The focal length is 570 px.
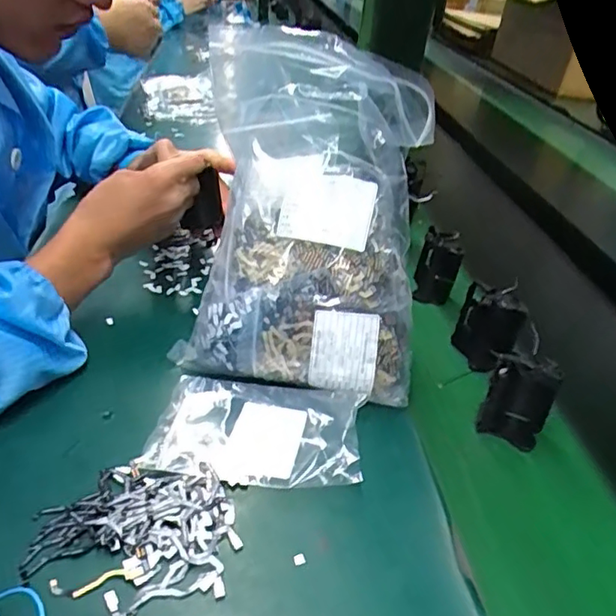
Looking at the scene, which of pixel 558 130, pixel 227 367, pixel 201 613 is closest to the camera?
pixel 201 613

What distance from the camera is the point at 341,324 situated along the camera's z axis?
0.415m

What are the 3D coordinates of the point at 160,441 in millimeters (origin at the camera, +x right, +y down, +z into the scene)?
(-102, 93, 394)

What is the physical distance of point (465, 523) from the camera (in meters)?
0.374

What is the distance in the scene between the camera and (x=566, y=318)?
3.290 ft

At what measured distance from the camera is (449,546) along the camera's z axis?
13.92 inches

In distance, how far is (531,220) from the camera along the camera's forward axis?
959mm

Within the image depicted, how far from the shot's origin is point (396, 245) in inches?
17.86

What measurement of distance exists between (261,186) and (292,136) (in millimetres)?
45

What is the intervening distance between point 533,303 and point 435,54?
40.87 inches

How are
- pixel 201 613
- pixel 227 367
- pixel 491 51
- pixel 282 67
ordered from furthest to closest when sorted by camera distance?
pixel 491 51 > pixel 227 367 > pixel 282 67 > pixel 201 613

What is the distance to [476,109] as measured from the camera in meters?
1.717

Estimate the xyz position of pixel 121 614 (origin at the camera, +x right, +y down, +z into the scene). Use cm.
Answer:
(-9.9, 16.3, 30.3)

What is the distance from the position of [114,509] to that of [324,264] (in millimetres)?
211

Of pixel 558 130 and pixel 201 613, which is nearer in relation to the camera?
pixel 201 613

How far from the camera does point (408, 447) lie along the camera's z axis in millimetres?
422

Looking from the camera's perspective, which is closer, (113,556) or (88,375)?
(113,556)

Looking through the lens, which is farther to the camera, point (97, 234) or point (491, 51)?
point (491, 51)

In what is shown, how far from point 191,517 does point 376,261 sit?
0.702 feet

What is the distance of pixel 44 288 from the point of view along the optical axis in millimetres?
433

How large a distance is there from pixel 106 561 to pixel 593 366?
2.889 feet

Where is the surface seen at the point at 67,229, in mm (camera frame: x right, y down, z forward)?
(-195, -64, 462)

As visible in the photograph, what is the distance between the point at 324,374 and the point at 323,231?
107 mm
